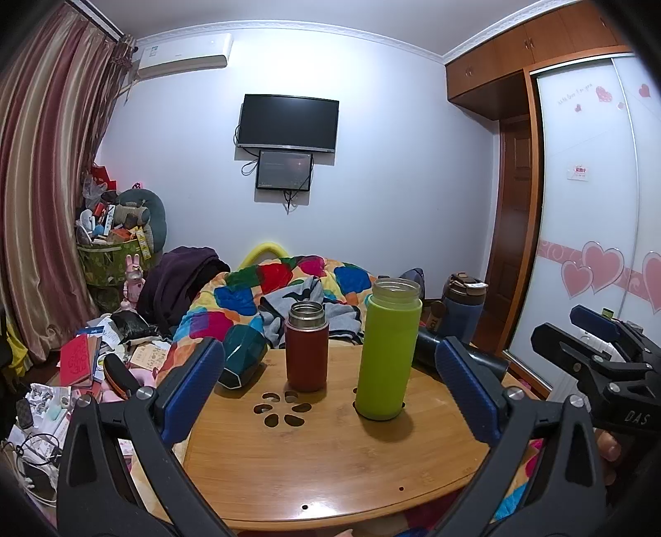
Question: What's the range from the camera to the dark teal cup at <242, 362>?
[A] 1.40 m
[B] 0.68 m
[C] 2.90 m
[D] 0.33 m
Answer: D

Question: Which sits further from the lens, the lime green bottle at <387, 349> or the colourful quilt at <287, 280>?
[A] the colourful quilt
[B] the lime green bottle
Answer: A

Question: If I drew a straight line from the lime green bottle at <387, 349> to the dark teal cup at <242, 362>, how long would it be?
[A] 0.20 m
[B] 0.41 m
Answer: A

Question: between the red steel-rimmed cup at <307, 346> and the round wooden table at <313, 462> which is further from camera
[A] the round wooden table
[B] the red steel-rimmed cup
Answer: B

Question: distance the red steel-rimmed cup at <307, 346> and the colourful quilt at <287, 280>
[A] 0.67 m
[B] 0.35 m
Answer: A

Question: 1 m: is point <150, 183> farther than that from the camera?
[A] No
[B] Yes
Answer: B

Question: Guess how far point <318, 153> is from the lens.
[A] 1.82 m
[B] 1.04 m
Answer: A

